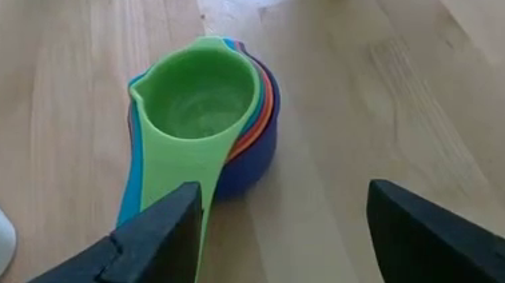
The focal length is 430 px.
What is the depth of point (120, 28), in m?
0.36
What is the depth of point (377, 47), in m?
0.32
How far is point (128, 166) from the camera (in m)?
0.28
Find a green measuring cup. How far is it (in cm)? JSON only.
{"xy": [195, 92], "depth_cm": 25.2}
